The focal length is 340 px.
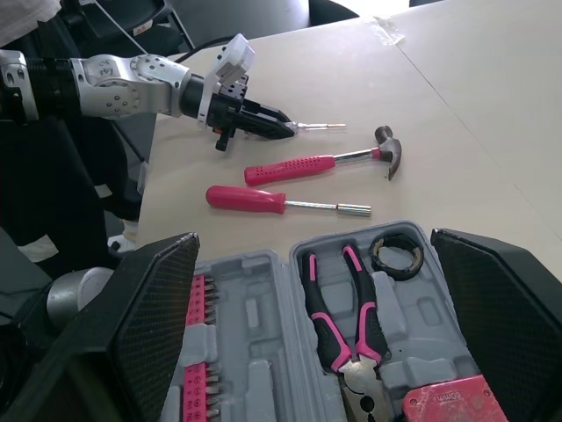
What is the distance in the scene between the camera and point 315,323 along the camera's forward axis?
10.19 inches

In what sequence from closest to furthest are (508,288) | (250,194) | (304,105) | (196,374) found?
1. (508,288)
2. (196,374)
3. (250,194)
4. (304,105)

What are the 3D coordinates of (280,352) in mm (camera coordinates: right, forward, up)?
(-1, 253, -103)

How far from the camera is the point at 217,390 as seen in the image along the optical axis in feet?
0.79

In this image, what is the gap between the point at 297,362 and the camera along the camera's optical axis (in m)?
0.24

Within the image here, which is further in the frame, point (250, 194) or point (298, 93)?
point (298, 93)

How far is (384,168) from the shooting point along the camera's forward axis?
404 millimetres

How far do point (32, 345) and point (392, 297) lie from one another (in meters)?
0.34

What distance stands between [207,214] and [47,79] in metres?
0.22

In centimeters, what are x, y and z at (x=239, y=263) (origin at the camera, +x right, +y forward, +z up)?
(-3.7, 30.5, -4.5)

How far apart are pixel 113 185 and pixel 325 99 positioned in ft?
2.34

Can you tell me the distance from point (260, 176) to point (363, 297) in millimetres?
191

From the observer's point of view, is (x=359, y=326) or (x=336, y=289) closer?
(x=359, y=326)

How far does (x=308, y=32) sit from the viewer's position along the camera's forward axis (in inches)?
26.37

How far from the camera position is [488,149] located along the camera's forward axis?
1.308 feet

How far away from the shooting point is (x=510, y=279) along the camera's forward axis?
0.220ft

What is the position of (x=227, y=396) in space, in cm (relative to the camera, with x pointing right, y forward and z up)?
(-3.8, 24.5, -13.1)

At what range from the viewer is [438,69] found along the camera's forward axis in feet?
1.71

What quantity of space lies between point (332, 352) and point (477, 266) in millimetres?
183

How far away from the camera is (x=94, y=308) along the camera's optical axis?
0.200 feet

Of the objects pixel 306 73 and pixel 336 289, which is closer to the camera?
pixel 336 289

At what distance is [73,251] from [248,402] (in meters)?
0.70

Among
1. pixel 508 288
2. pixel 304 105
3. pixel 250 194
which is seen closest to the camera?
pixel 508 288
